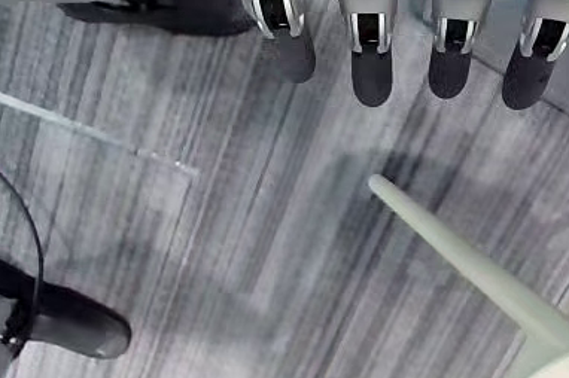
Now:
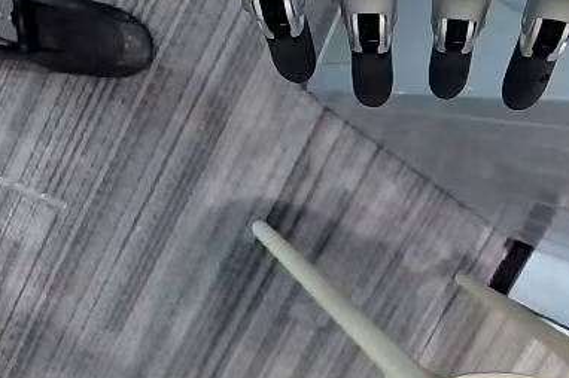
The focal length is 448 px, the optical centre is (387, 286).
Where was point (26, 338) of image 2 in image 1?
[172, 300]
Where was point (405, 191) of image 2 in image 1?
[534, 127]
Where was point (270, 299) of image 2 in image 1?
[387, 258]
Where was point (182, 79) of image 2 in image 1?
hidden
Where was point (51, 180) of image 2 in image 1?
[182, 148]
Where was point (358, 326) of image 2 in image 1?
[491, 281]
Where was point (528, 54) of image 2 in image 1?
on the gripper
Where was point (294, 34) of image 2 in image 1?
on the gripper
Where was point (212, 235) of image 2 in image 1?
[328, 194]
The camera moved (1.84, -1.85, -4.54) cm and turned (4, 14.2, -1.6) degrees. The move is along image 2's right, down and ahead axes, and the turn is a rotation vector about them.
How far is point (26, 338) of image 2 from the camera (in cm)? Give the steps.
Match in image 1: (172, 300)
Lens distortion: small
With the camera's turn undone = (172, 300) rotated by (-4, -14.2, 1.6) degrees = (11, 328)
Shift in x = 11 - 26 = -15 px
Pixels from centre = 11 - 387 = -376 px
Depth = (focal length · move right - pixels from centre · move ahead) / shift = (448 · 1.84 - (-376) · (-4.54)) / (-15) = (824.32 - 1707.04) / (-15) = -882.72 / (-15) = 58.8 cm
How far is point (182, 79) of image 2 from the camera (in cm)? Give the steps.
Match in image 1: hidden, so can't triangulate
Estimated depth ≈ 57.0 cm
